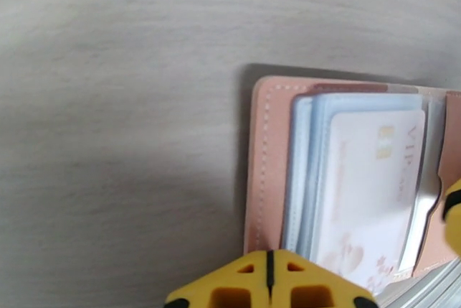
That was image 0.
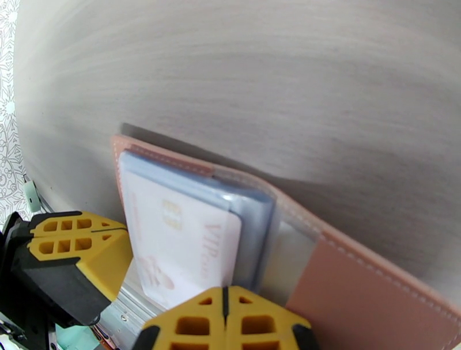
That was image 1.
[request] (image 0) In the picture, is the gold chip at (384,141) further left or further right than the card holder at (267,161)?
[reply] Right
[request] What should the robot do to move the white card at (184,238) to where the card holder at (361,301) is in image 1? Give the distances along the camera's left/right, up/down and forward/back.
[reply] Right: 55 mm, down: 14 mm, back: 32 mm
